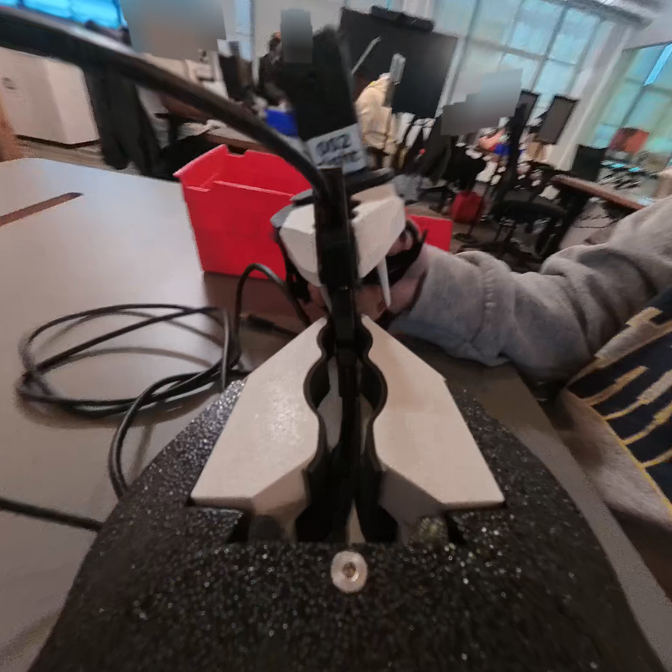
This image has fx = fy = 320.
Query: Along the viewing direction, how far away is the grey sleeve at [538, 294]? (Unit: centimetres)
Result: Approximately 30.1 cm
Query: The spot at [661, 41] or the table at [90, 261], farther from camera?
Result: The spot at [661, 41]
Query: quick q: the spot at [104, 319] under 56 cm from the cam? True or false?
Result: True
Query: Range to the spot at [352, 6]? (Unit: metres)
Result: Approximately 5.020 m
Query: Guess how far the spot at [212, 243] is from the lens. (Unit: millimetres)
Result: Approximately 347 mm
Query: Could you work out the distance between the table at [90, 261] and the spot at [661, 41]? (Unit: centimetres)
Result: Approximately 773.3 cm
